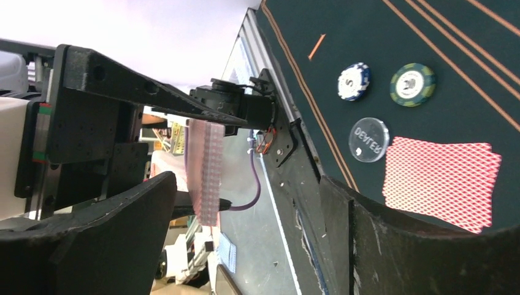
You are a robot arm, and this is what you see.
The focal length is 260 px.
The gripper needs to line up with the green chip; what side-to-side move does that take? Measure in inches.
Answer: 5.9 inches to the right
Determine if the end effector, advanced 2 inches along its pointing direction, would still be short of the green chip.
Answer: yes
